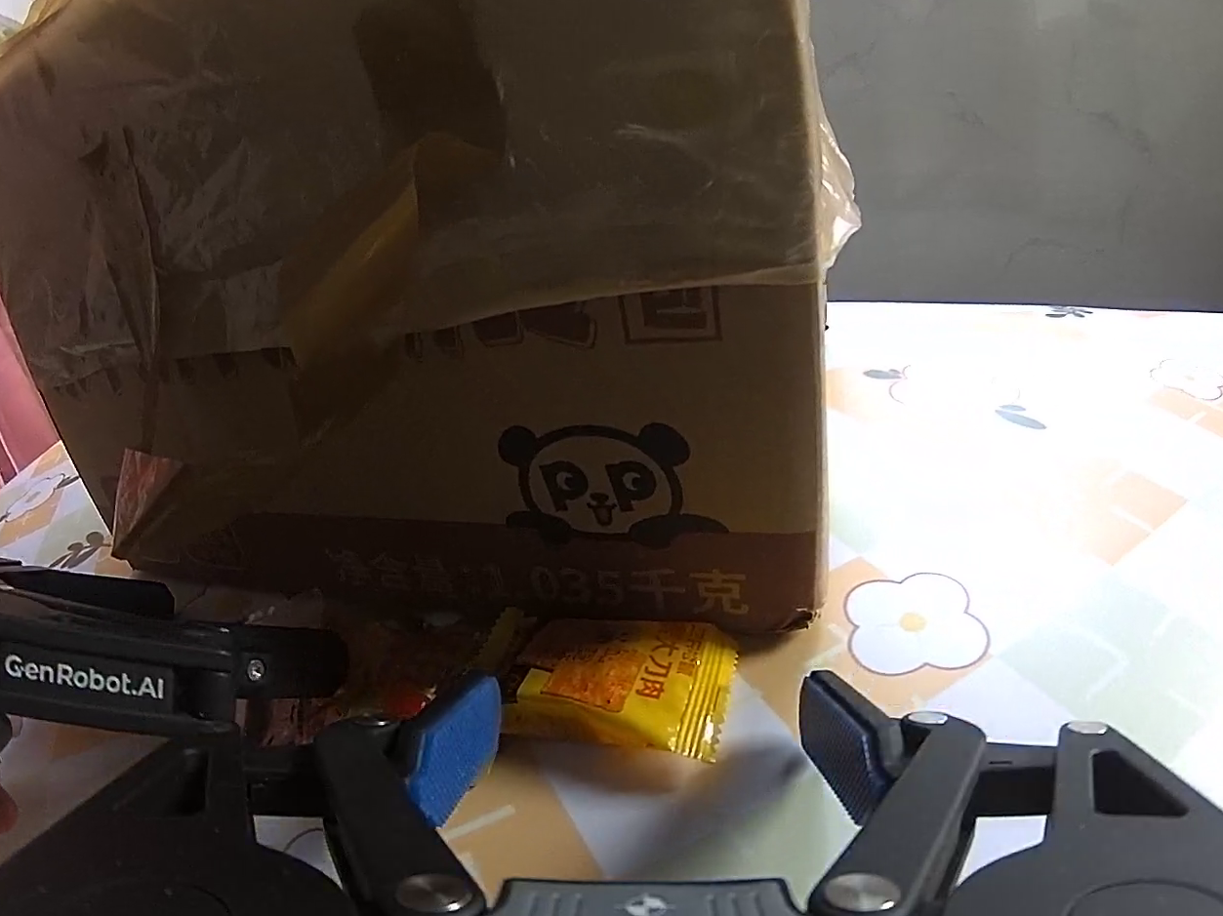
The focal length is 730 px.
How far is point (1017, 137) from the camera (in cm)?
115.6
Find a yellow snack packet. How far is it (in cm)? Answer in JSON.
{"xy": [610, 682], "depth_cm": 17.1}
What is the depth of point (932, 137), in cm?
119.6
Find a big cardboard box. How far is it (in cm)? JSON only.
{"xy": [236, 176], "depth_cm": 14.1}
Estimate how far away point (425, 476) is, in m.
0.19
